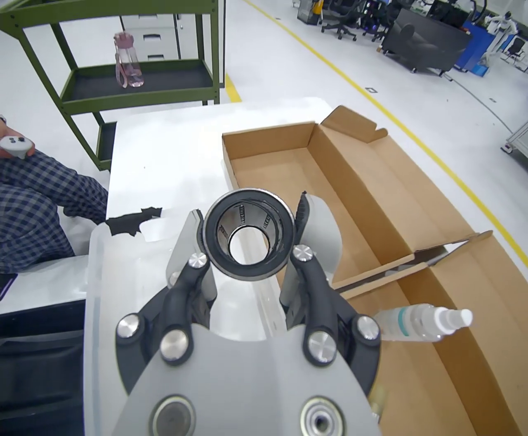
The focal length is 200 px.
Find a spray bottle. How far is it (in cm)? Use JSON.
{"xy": [421, 320], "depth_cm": 19.3}
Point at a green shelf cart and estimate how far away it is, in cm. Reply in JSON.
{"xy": [159, 96], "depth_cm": 83.0}
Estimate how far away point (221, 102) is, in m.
1.635
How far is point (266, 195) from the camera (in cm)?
11.0
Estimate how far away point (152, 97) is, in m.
0.824
